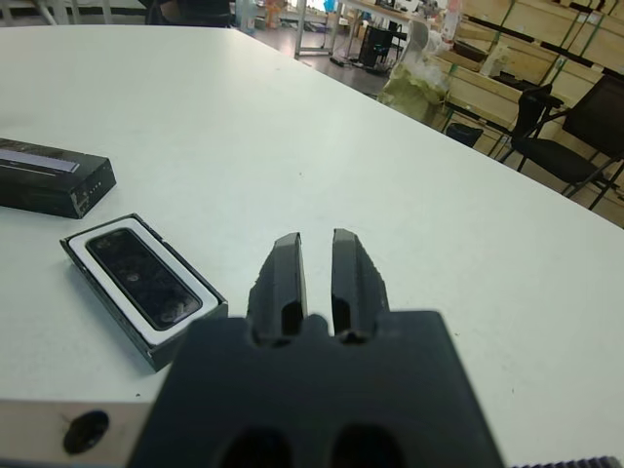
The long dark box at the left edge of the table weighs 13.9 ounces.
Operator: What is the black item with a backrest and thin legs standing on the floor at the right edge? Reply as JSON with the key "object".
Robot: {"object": "chair"}
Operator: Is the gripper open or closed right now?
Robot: Slightly open
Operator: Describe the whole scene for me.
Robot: A white tabletop fills most of the view, with a long dark box at the left edge and a small open box near it that holds a dark phone-like item in a white tray. The dark jaws point out over the table from the bottom of the picture. Behind the table is a cluttered workspace with furniture and pale wooden crates.
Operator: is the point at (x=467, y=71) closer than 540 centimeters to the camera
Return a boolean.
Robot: True
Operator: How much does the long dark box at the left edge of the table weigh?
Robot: It weighs 13.9 ounces.
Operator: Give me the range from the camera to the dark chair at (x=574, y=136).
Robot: About 188.1 centimeters
